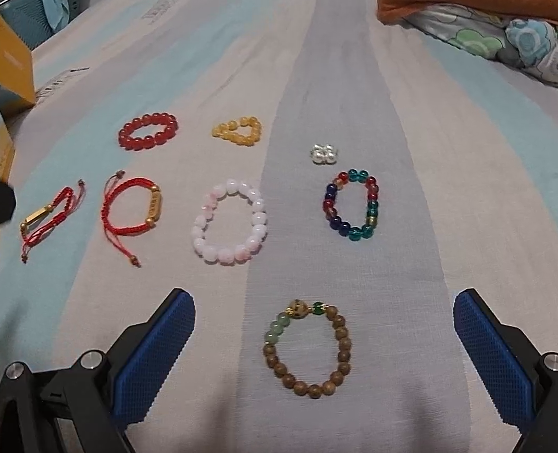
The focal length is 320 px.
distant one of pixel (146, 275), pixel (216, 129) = Pixel (216, 129).
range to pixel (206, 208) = 25.6cm.
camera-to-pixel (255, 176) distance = 28.6cm.
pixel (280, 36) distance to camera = 60.1cm.
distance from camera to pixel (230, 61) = 50.1cm.
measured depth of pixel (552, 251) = 21.1cm.
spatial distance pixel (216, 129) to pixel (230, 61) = 24.5cm.
